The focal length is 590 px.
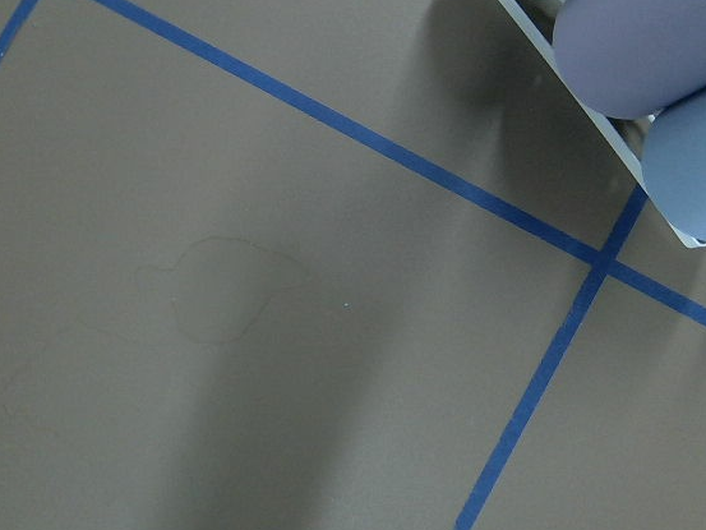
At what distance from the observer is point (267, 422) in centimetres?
35.9

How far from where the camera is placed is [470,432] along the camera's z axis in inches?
13.85

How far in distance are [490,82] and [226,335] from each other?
0.737ft

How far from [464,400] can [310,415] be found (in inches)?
3.63

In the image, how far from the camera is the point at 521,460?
350 millimetres

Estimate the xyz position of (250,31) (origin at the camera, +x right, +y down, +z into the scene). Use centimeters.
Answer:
(-6.4, -14.8, 36.9)

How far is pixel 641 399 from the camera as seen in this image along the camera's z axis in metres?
0.347

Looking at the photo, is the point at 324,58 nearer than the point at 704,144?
No

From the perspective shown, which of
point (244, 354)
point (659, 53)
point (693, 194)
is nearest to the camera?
point (659, 53)

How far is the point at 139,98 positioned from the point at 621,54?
0.278 meters

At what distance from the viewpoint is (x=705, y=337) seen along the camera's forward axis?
0.347 meters

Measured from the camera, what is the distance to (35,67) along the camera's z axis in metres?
0.376

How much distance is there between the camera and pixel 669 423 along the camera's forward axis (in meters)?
0.346

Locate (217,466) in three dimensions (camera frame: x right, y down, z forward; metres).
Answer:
(-0.081, 0.121, 0.359)

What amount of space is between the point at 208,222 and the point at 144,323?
7.3 cm

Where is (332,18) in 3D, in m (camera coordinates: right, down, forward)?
(-0.013, -0.155, 0.366)

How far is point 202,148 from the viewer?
368 mm

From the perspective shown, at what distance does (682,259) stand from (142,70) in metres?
0.352

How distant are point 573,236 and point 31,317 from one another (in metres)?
0.337

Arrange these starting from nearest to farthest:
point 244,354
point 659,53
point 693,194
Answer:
point 659,53
point 693,194
point 244,354

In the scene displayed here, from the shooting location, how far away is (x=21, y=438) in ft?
1.203

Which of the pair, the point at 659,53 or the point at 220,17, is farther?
the point at 220,17

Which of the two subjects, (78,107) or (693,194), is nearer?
(693,194)
